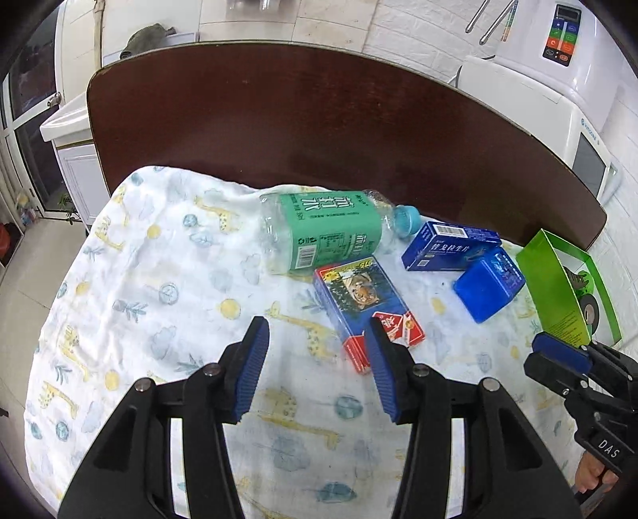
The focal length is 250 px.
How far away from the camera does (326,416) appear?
0.464 feet

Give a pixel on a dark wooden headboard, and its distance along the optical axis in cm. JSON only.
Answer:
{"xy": [319, 119], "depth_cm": 18.8}

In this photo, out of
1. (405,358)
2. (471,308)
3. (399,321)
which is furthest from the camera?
(471,308)

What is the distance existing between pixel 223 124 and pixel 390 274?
0.213 meters

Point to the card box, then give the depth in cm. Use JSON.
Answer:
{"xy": [365, 307], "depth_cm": 18.2}

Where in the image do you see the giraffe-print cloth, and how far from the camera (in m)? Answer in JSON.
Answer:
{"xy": [167, 319], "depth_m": 0.160}

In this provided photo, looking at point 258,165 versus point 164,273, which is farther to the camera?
point 258,165

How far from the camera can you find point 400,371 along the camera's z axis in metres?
0.078

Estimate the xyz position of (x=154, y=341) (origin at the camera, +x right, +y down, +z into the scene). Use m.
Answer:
(-0.125, 0.060, 0.146)

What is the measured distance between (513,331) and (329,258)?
9.26 inches

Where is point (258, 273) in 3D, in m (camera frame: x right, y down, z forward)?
(-0.052, 0.010, 0.204)

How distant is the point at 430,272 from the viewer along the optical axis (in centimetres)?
23.8

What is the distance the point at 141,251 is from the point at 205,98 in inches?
6.11

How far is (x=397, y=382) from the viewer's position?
73 millimetres

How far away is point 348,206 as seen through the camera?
0.637ft

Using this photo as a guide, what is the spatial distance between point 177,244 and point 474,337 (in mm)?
304

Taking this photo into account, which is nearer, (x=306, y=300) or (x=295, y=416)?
(x=295, y=416)

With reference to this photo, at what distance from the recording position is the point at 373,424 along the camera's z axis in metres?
0.141

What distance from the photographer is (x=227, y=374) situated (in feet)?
0.247

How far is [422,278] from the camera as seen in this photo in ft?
0.756
